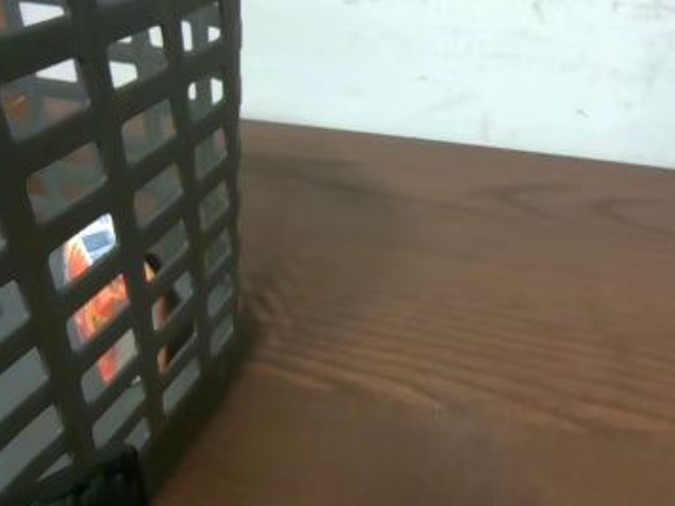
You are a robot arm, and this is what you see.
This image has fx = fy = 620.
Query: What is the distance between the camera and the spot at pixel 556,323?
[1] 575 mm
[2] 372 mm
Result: 2
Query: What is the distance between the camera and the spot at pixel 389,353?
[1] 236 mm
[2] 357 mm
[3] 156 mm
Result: 2
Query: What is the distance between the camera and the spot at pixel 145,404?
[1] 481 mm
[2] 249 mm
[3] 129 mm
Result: 2
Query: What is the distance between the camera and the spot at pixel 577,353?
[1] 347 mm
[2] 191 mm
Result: 1
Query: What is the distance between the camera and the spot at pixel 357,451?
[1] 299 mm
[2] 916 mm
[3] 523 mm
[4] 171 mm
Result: 1
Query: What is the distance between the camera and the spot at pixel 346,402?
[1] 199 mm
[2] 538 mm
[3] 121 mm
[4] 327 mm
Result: 4
